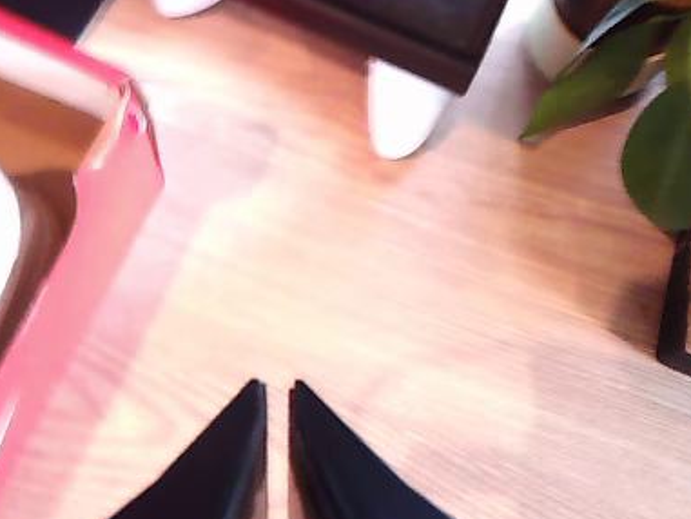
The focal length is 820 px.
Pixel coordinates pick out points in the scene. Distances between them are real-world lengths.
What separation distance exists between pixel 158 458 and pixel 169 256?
0.09 meters

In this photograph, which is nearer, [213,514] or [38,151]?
[213,514]

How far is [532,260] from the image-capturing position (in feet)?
1.24

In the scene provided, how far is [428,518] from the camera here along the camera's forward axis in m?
0.09

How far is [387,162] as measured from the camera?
38.9cm

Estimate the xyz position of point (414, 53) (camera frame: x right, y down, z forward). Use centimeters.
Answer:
(2.2, -6.7, 26.9)

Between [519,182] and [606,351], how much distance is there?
8.4cm

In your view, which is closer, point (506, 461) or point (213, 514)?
point (213, 514)

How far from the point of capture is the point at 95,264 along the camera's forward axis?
0.33 metres

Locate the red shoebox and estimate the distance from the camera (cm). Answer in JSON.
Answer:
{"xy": [60, 282], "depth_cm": 29.4}

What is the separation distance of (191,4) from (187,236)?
116mm

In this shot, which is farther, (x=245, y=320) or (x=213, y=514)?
(x=245, y=320)

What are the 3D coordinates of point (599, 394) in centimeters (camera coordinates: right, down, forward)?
(10.5, 5.6, 36.2)

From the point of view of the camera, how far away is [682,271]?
0.35 m

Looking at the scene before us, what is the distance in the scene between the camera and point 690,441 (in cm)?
35.9

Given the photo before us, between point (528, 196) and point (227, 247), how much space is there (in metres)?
0.14

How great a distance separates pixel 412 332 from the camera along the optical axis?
0.36 meters

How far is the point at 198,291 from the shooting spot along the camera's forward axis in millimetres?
363
